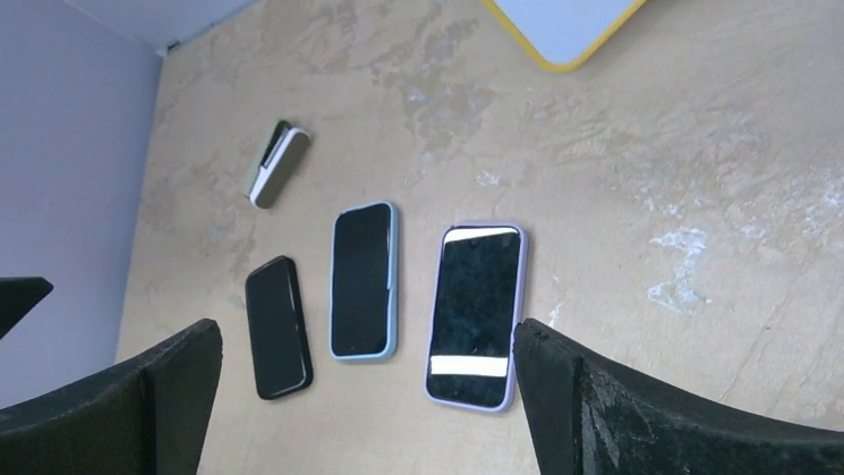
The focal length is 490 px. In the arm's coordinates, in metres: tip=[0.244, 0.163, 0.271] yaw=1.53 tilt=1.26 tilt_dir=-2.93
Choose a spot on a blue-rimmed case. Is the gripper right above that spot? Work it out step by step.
Blue-rimmed case: at (385, 355)
Spot straight below the gripper: (594, 380)
Error right in the picture ≈ -0.171 m
Error up in the picture ≈ 0.030 m
Picture right, in the arm's axes = (cos(yaw), sin(yaw)) = (cos(1.53), sin(1.53)) = (0.041, 0.999)
Picture up, in the arm's axes = (-sin(yaw), cos(yaw)) = (-0.999, 0.041)
Move = error right × picture right + error up × picture up = -0.171 × (0.041, 0.999) + 0.030 × (-0.999, 0.041) = (-0.037, -0.170) m
Goal = tip + move = (0.244, 0.163) + (-0.037, -0.170) = (0.207, -0.007) m
Distance to move = √((-0.037)² + (-0.170)²) = 0.174 m
Lined up (within 0.02 m)? 0.174 ≥ 0.02, so no
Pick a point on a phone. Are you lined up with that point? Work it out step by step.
Phone: at (482, 270)
Spot straight below the gripper: (594, 380)
Error right in the picture ≈ -0.073 m
Error up in the picture ≈ 0.092 m
Picture right, in the arm's axes = (cos(yaw), sin(yaw)) = (cos(1.53), sin(1.53)) = (0.041, 0.999)
Picture up, in the arm's axes = (-sin(yaw), cos(yaw)) = (-0.999, 0.041)
Move = error right × picture right + error up × picture up = -0.073 × (0.041, 0.999) + 0.092 × (-0.999, 0.041) = (-0.095, -0.069) m
Goal = tip + move = (0.244, 0.163) + (-0.095, -0.069) = (0.149, 0.094) m
Distance to move = √((-0.095)² + (-0.069)²) = 0.117 m
Lined up (within 0.02 m)? 0.117 ≥ 0.02, so no
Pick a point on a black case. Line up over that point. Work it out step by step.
Black case: at (272, 290)
Spot straight below the gripper: (594, 380)
Error right in the picture ≈ -0.323 m
Error up in the picture ≈ 0.113 m
Picture right, in the arm's axes = (cos(yaw), sin(yaw)) = (cos(1.53), sin(1.53)) = (0.041, 0.999)
Picture up, in the arm's axes = (-sin(yaw), cos(yaw)) = (-0.999, 0.041)
Move = error right × picture right + error up × picture up = -0.323 × (0.041, 0.999) + 0.113 × (-0.999, 0.041) = (-0.126, -0.318) m
Goal = tip + move = (0.244, 0.163) + (-0.126, -0.318) = (0.118, -0.155) m
Distance to move = √((-0.126)² + (-0.318)²) = 0.342 m
Lined up already (within 0.02 m)? 0.342 ≥ 0.02, so no
